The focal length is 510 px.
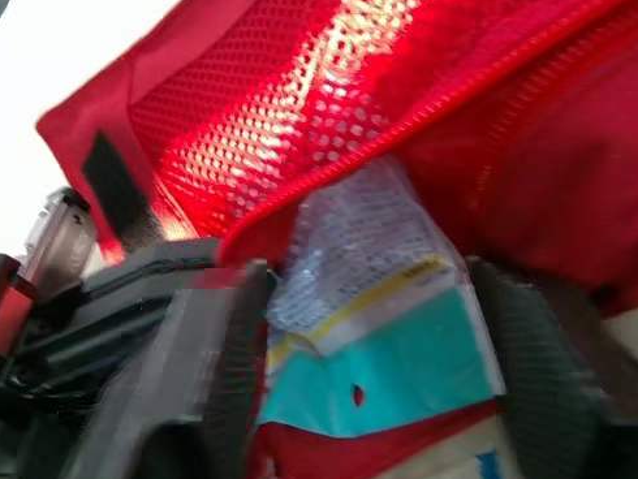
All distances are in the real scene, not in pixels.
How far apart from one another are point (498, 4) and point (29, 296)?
0.131m

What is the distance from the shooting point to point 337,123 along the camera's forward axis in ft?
0.348

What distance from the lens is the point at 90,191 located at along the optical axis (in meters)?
0.178

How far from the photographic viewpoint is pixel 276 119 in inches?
4.72

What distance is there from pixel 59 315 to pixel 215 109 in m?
0.069

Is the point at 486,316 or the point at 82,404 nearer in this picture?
the point at 486,316

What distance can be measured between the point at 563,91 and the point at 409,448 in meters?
0.064

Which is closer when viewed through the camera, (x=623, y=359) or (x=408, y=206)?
(x=623, y=359)

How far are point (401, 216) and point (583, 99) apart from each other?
0.107 feet

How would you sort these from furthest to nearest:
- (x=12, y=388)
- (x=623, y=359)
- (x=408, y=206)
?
(x=12, y=388), (x=408, y=206), (x=623, y=359)

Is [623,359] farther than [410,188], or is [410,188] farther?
[410,188]

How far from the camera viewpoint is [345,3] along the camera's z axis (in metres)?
0.107

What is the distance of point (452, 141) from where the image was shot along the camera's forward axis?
0.295ft

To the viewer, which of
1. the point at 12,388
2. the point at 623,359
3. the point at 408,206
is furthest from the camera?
the point at 12,388

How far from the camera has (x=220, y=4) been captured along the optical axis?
0.486ft

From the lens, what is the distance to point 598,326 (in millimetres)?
69

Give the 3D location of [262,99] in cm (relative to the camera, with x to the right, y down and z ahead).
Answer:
(-1.4, -3.4, 12.6)

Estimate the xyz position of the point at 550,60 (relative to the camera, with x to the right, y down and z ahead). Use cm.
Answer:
(3.3, -2.6, 7.3)

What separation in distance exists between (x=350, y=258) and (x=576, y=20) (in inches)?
1.96

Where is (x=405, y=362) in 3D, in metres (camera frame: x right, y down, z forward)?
(0.015, 0.022, 0.089)

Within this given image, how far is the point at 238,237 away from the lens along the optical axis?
106 mm

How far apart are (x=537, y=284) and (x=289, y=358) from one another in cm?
4.9

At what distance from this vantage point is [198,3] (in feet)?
0.518
